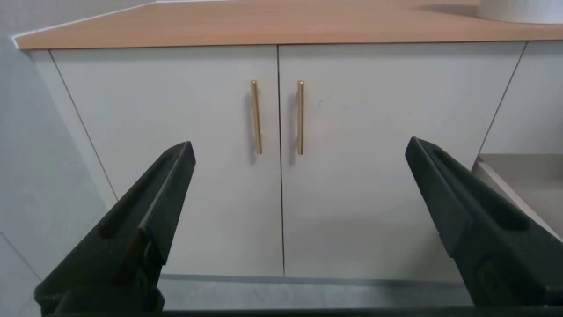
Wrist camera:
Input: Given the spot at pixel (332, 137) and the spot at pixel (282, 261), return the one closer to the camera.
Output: The spot at pixel (332, 137)
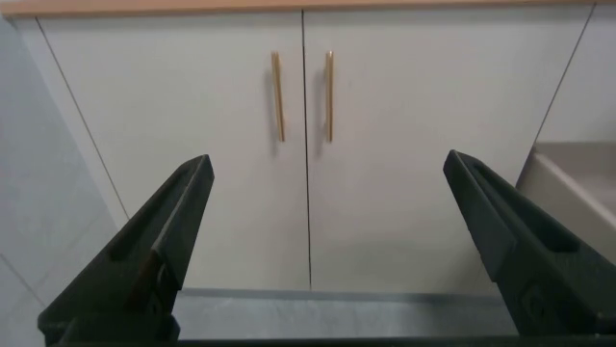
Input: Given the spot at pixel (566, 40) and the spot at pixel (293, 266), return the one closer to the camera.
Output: The spot at pixel (566, 40)
